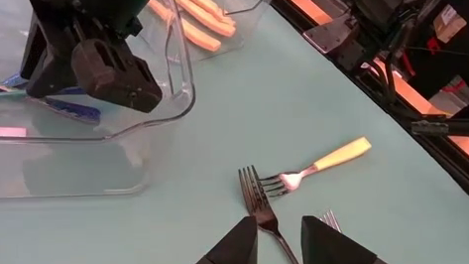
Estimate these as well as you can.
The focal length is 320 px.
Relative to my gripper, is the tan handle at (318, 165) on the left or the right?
right
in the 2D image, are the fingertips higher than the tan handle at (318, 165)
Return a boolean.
False
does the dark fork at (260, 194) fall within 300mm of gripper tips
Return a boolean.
True
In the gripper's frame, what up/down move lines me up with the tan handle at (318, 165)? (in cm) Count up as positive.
-6.6
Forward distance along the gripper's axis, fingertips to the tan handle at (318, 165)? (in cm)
26.3
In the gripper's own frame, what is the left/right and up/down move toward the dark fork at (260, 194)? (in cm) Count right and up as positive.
(0.2, -7.5)
